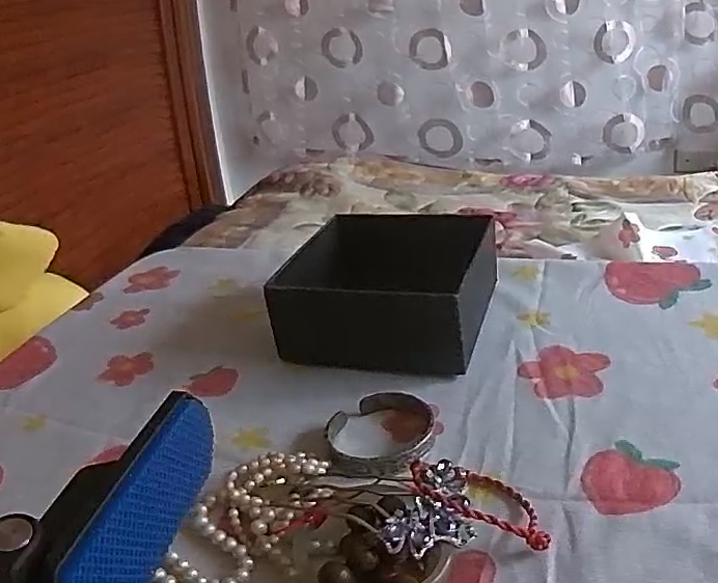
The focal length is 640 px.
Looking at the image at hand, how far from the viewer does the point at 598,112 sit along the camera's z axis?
2019 millimetres

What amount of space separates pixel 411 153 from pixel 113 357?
6.422ft

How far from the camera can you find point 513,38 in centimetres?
199.3

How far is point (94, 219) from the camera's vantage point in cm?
120.5

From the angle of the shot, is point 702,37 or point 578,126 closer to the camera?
point 702,37

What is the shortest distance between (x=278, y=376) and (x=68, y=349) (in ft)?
0.644

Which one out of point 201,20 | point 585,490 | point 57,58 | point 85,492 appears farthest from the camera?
point 201,20

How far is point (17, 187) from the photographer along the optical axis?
999 mm

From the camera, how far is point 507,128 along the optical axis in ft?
7.042

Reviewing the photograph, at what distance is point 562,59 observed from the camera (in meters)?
1.973

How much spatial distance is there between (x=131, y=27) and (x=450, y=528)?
1292 mm

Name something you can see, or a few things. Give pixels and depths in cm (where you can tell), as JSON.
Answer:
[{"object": "small purple ornament", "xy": [426, 524], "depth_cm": 25.4}, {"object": "red cord", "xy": [506, 508]}]

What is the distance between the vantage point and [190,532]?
0.987 feet

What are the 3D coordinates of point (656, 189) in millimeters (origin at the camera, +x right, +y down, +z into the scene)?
(668, -225, 1322)

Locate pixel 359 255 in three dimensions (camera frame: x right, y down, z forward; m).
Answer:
(0.000, -0.028, 0.504)

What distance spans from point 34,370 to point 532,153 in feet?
6.522

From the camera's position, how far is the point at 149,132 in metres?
1.347

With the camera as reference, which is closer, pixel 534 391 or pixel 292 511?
pixel 292 511
